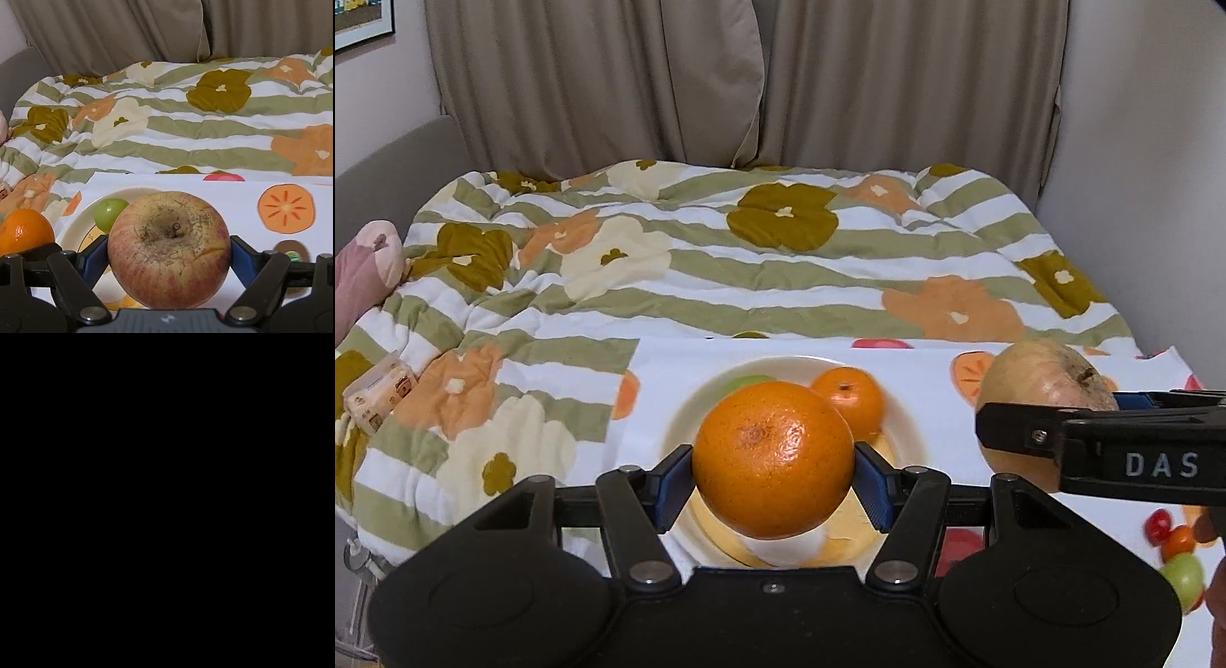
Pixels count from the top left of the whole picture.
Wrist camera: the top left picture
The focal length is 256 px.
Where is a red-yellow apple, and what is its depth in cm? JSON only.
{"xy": [169, 249], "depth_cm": 11.0}
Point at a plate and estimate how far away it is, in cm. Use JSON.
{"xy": [70, 232], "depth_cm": 35.2}
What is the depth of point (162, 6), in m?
0.99
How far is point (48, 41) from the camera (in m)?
1.36
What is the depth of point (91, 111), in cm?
108.4
